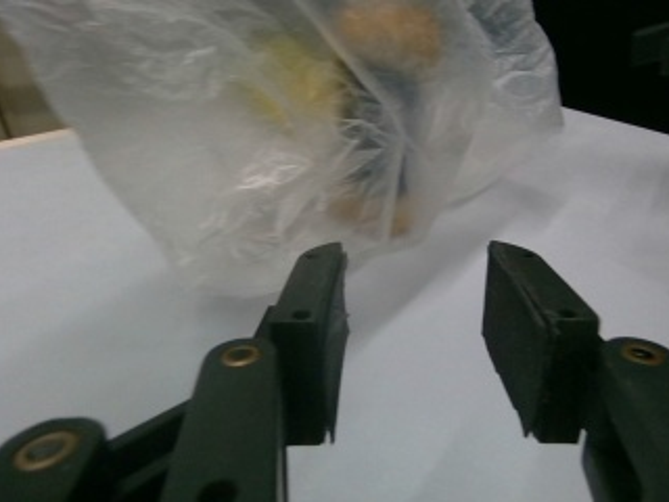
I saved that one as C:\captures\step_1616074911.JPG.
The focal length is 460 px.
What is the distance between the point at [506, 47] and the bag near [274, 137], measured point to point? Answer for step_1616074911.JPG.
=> Approximately 8.1 inches
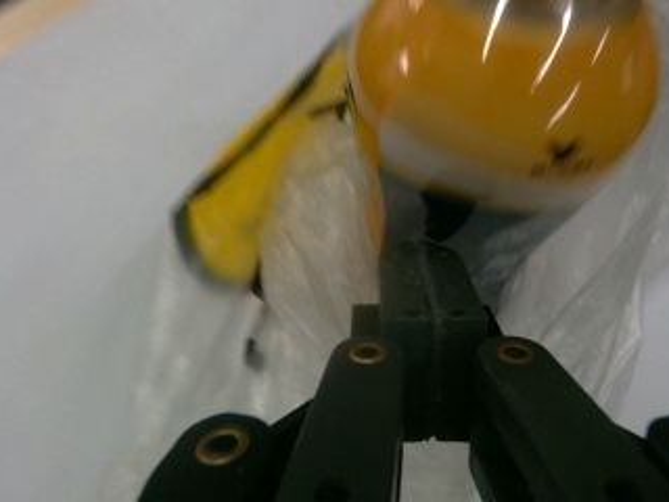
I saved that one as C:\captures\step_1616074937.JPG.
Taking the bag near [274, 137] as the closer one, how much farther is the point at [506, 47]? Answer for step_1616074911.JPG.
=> Approximately 4.4 inches
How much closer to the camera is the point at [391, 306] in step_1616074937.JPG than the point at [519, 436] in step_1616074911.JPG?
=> 4.1 inches
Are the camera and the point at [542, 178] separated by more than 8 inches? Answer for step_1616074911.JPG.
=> Yes
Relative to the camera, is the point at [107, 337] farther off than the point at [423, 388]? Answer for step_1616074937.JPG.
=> Yes
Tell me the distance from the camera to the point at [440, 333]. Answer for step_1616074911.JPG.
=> Approximately 9.4 inches
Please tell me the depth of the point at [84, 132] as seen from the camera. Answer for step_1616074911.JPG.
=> Approximately 6.2 inches
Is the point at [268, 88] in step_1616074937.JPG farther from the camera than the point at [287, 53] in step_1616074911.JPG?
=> Yes
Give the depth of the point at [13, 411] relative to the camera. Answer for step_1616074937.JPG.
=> Approximately 7.1 inches
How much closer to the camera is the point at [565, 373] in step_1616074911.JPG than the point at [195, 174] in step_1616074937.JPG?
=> 6.5 inches
